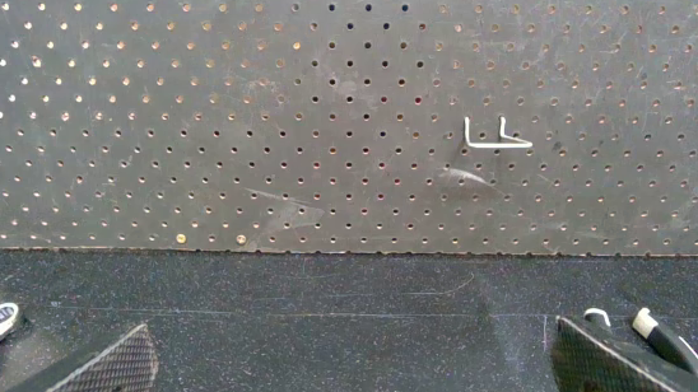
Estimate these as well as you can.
**What forward distance along the gripper's axis separates the fingertips from the pegboard near <196, 108>? In cm, please.**
23.4 cm

**To grab the silver wrench near <1, 318>, do I steer left or right?**
left

**What is the projected distance from the fingertips to the silver wrench near <1, 318> along the approach direction? In cm, please.**
13.5 cm

**Estimate how far the pegboard near <196, 108> sits to the left or right of the gripper tips. In cm, please.**
left: 12.8 cm

